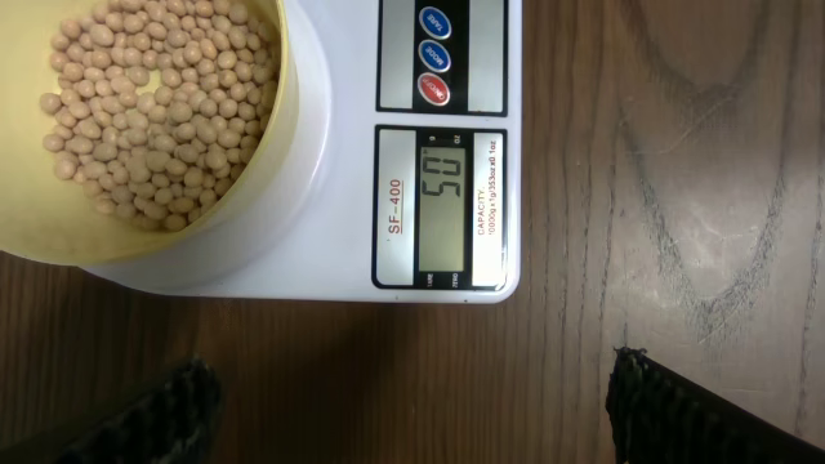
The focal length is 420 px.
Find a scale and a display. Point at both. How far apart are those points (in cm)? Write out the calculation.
Scale: pixel (382, 223), depth ~ 17.4 cm
Display: pixel (442, 201), depth ~ 17.5 cm
Gap across the image ~ 2.7 cm
Depth gap = 17.5 - 17.4 = 0.1 cm
Distance = sqrt(gap across the image**2 + depth gap**2) = sqrt(2.7**2 + 0.1**2) = 2.7 cm
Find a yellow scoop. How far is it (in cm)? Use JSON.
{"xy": [56, 232], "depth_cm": 12.7}
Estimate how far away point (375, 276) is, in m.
0.17
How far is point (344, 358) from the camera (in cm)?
19.1
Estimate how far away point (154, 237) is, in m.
0.14
